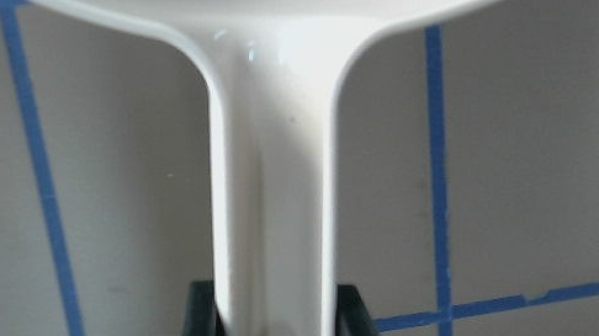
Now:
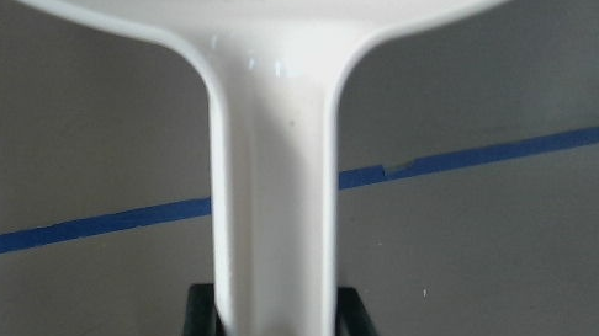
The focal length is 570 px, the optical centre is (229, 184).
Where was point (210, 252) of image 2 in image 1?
out of view
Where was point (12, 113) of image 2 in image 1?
hidden
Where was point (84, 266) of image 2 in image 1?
out of view
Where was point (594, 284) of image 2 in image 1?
out of view
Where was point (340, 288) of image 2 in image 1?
on the gripper
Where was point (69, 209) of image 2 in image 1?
out of view
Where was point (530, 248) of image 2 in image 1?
out of view
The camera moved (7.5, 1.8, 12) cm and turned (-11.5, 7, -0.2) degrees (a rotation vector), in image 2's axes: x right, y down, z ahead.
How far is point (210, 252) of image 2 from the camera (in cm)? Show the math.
In image 1: out of view, so can't triangulate
Estimated depth: about 28.2 cm
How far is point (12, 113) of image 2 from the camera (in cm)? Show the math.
In image 1: hidden, so can't triangulate
Estimated depth: about 24.5 cm
